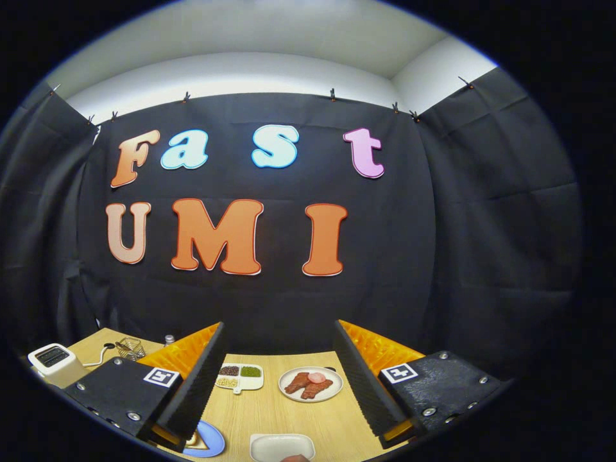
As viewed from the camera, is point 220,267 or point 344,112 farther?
point 344,112

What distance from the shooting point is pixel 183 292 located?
0.743m

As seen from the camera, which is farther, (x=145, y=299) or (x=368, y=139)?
(x=368, y=139)

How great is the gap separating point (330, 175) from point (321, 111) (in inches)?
17.05

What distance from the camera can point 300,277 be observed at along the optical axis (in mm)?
811

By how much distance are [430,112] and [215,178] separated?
3.997 ft

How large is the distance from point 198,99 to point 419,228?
4.647 ft

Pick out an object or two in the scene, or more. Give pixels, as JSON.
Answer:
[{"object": "wooden table", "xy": [274, 410]}]

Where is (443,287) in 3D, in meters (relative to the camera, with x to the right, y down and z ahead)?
(0.670, 0.298, 0.832)

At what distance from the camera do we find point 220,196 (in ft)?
2.632

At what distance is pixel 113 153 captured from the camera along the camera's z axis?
74.7 cm

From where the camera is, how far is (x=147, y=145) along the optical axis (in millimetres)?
783

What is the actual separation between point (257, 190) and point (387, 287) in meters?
0.735

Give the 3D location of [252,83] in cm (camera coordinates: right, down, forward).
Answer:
(-30.0, -107.9, 98.0)

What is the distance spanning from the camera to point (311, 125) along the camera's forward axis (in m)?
0.897

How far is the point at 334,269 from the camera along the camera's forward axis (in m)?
0.835

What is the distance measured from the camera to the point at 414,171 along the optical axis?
934 mm
